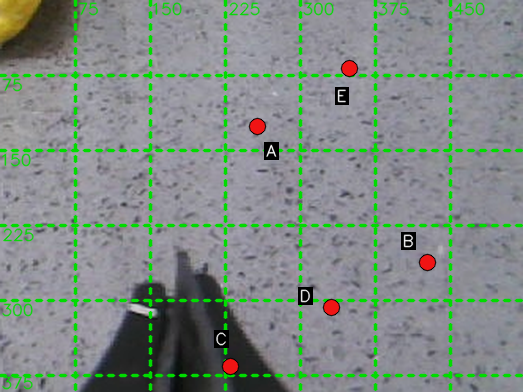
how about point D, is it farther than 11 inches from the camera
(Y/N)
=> N
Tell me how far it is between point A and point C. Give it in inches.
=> around 6.1 inches
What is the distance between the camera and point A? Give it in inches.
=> around 9.4 inches
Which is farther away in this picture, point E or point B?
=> point E
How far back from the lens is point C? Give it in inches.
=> around 3.5 inches
